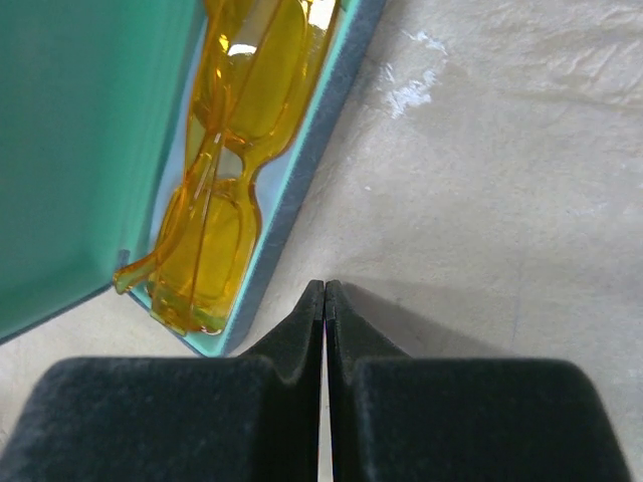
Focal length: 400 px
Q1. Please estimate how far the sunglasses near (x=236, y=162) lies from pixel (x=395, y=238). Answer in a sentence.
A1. The straight-line distance between the sunglasses near (x=236, y=162) and pixel (x=395, y=238) is 6.6 centimetres.

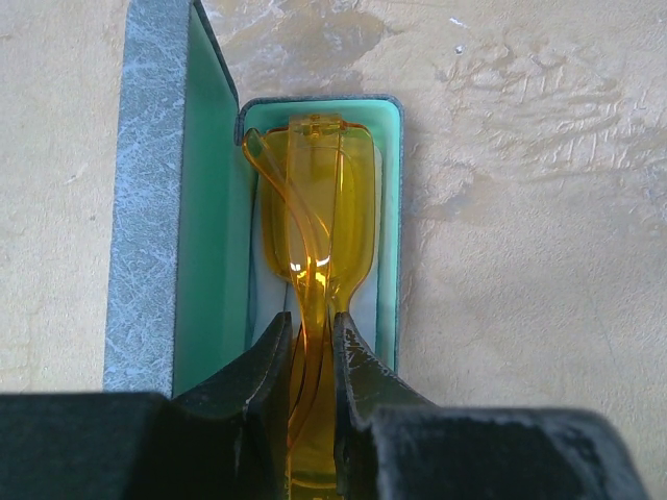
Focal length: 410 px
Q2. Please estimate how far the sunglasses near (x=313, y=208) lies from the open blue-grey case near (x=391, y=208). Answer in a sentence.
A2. The straight-line distance between the sunglasses near (x=313, y=208) and the open blue-grey case near (x=391, y=208) is 3.1 centimetres.

